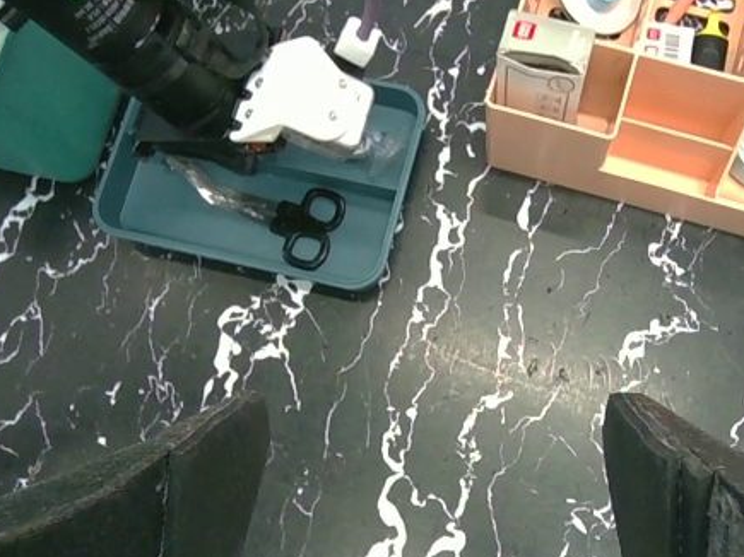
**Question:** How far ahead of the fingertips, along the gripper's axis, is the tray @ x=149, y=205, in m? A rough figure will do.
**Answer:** 0.31 m.

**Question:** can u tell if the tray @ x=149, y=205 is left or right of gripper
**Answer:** Left.

